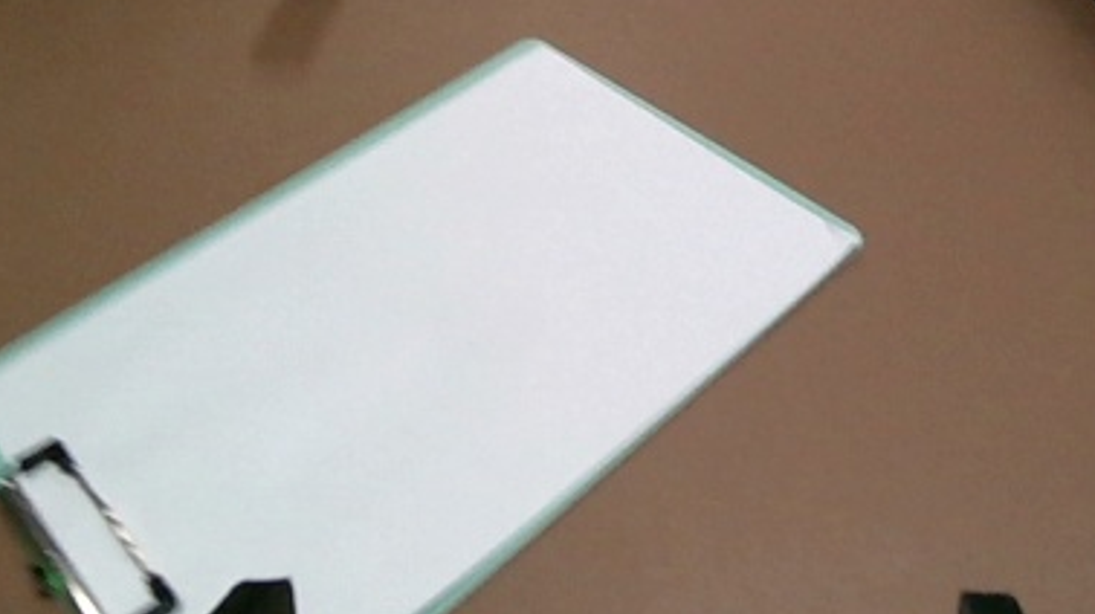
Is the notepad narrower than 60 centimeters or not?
yes
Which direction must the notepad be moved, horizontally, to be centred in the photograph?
right
